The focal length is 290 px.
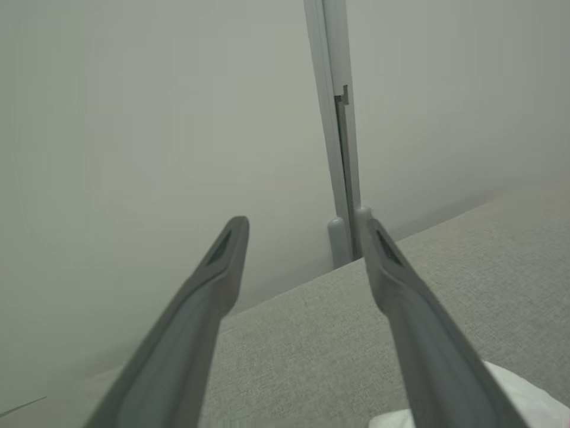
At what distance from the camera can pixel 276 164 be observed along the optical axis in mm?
505

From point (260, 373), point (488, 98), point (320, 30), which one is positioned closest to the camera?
point (260, 373)

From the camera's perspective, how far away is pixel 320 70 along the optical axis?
1.473 ft

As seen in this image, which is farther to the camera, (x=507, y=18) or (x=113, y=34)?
(x=507, y=18)

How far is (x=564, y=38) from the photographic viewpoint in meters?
0.521

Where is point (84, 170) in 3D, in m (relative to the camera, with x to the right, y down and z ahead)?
(-0.286, -0.063, 0.437)

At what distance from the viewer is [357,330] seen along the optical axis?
26.5 cm

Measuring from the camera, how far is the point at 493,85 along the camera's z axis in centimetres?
53.6

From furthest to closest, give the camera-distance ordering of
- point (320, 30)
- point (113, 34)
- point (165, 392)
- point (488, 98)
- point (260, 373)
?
point (488, 98) → point (320, 30) → point (113, 34) → point (260, 373) → point (165, 392)

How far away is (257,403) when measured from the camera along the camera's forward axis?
0.234m

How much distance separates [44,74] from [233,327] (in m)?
0.387

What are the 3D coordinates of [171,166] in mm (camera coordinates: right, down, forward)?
(-173, -73, 464)

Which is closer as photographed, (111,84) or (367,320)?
(367,320)

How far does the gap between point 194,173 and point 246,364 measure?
1.010 ft

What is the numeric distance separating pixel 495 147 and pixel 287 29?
531 millimetres

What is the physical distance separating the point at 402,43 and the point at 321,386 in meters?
0.507

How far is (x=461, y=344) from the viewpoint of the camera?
0.058 metres

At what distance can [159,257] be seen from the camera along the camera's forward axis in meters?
0.532

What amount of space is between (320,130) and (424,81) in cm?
21.4

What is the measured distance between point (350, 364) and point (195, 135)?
0.374 meters

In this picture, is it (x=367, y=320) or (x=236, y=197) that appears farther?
(x=236, y=197)

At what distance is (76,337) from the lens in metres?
0.568

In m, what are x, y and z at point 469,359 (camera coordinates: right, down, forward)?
(0.037, 0.029, 0.055)
